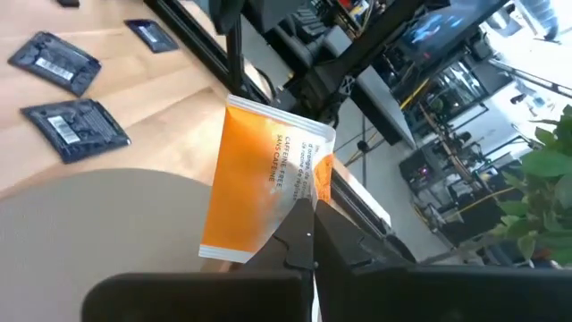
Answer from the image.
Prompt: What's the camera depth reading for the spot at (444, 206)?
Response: 4.41 metres

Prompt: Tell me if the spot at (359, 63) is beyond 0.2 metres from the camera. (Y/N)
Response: Y

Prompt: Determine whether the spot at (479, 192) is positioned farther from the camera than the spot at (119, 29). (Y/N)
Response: Y

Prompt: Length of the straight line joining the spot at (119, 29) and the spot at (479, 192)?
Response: 4.87 metres

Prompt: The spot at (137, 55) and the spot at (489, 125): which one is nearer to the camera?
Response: the spot at (137, 55)

